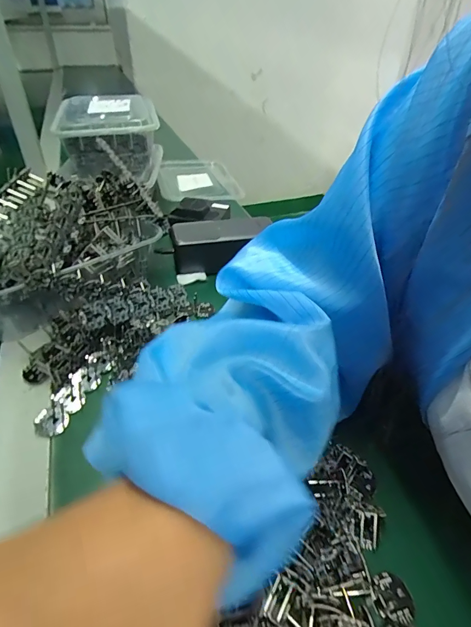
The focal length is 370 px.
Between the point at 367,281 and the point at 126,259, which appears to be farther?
the point at 126,259

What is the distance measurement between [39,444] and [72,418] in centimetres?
3.0

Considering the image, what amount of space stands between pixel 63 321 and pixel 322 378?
28.0cm

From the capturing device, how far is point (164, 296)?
1.253ft

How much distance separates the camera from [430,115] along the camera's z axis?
0.18m

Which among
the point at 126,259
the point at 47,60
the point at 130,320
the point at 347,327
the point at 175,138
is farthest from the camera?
the point at 47,60

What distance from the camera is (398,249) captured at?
210 millimetres

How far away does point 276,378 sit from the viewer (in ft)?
0.65

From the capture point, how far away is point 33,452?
288 mm

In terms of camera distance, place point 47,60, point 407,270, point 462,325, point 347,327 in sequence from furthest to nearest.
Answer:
1. point 47,60
2. point 347,327
3. point 407,270
4. point 462,325

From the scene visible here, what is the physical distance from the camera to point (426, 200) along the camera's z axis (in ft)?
0.62

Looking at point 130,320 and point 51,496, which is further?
point 130,320

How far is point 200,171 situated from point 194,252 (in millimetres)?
393

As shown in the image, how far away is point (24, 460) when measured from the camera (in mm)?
281

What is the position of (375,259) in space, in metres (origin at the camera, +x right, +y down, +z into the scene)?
(0.080, -0.031, 0.215)

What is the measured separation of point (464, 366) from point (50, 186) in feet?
1.50

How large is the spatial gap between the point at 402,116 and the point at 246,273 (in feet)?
0.44

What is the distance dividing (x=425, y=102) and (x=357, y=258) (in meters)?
0.08

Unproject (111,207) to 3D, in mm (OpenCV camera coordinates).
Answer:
(-142, -122, 428)

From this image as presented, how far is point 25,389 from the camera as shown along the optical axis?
0.33 meters

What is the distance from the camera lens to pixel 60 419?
0.30m

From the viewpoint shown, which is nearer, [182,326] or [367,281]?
[367,281]

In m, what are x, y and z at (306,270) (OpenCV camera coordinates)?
(0.049, -0.030, 0.257)
